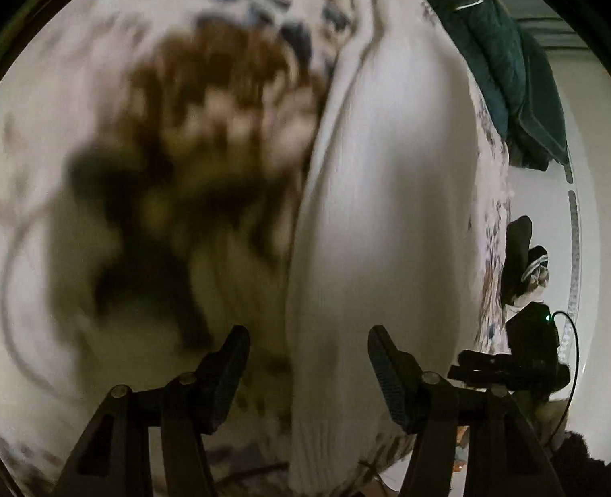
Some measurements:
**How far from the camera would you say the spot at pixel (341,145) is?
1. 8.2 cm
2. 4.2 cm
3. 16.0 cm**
3

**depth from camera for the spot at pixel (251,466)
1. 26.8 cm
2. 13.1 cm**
2

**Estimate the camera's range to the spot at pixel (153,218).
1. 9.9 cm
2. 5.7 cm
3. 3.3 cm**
1

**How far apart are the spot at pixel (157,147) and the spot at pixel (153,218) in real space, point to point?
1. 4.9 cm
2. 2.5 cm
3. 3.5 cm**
3

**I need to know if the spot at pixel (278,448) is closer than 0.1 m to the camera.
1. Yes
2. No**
2

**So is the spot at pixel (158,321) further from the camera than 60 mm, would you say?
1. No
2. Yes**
2

